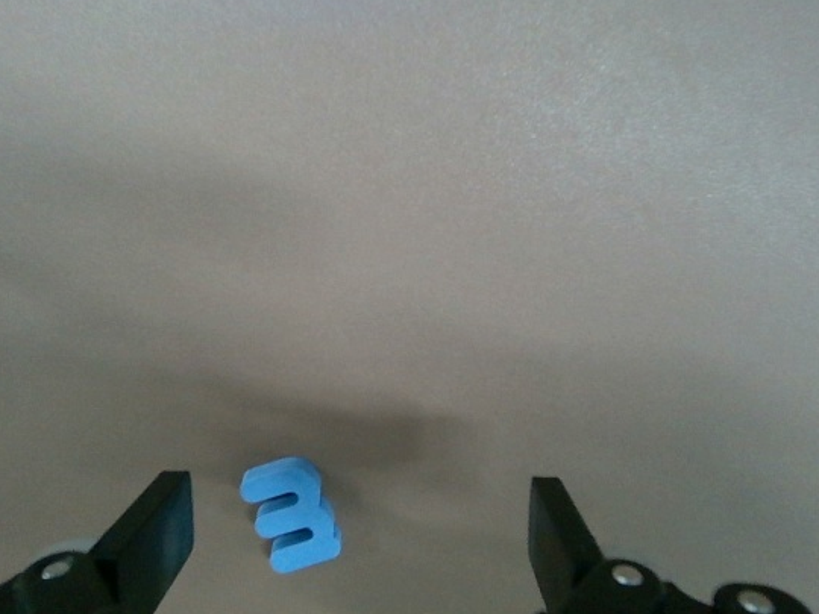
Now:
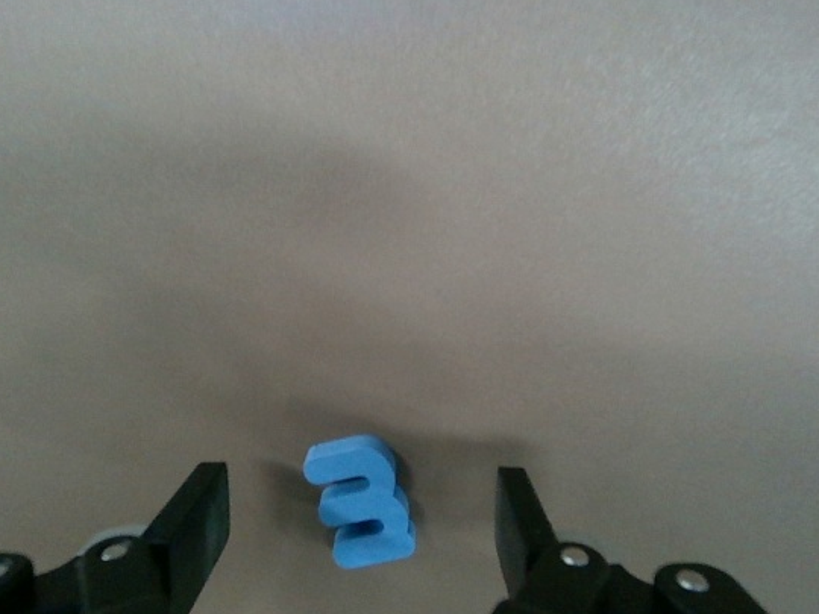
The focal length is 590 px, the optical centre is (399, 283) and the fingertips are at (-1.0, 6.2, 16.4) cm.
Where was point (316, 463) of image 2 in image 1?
[251, 484]
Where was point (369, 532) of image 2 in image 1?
[301, 540]
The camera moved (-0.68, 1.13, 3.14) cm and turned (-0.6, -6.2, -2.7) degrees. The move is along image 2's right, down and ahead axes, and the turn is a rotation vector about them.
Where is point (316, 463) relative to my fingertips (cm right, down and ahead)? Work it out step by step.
Match in image 1: (251, 484)
Lens distortion: small
Without the rotation = (251, 484) rotated by (0.6, 6.2, 2.7) degrees = (309, 467)
Parallax in x = 309 − 316 = -7 px, too small to triangulate
Depth ≈ 15.8 cm
Right of the camera = (x − centre x) × depth ÷ focal length = (316 − 399) × 15.8 ÷ 590 = -2.2 cm
Down from the camera = (y − centre y) × depth ÷ focal length = (463 − 283) × 15.8 ÷ 590 = 4.8 cm
Offset = (right, down, depth) − fingertips = (-2.2, 4.8, 15.8) − (-1.0, 6.2, 16.4) = (-1.2, -1.4, -0.6) cm
Between the fingers? maybe
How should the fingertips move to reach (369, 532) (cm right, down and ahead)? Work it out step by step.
Match in image 1: (301, 540)
Lens distortion: small
Without the rotation = (301, 540) rotated by (0.6, 6.2, 2.7) degrees = (354, 526)
Parallax in x = 354 − 369 = -15 px
Pixels from centre = 354 − 399 = -45 px
Depth = (focal length × move right − pixels from centre × move ahead) ÷ parallax = (590 × (-0.68) − (-45) × 3.14) ÷ (-15) = (-401.2 − (-141.3)) ÷ (-15) = -259.9 ÷ (-15) = 17.3 cm
Right of the camera = (x − centre x) × depth ÷ focal length = (369 − 399) × 17.3 ÷ 590 = -0.9 cm
Down from the camera = (y − centre y) × depth ÷ focal length = (532 − 283) × 17.3 ÷ 590 = 7.3 cm
Offset = (right, down, depth) − fingertips = (-0.9, 7.3, 17.3) − (-1.0, 6.2, 16.4) = (0.1, 1.1, 0.9) cm
Between the fingers? maybe
